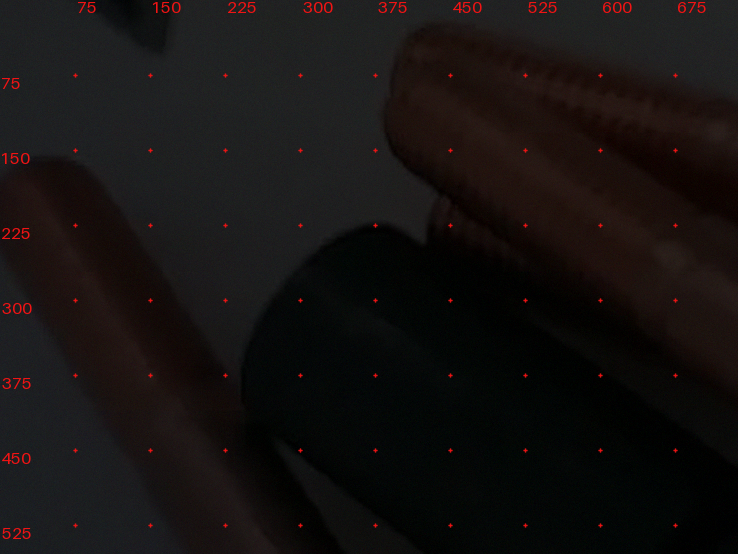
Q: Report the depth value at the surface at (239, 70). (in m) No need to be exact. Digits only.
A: 0.16
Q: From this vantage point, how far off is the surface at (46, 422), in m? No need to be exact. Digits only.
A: 0.19
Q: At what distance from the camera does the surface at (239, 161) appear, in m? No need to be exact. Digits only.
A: 0.16
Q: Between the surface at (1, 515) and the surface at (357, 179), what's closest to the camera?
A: surface at (357, 179)
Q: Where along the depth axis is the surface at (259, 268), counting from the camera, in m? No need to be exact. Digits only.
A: 0.17
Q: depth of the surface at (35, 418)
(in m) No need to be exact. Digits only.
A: 0.19
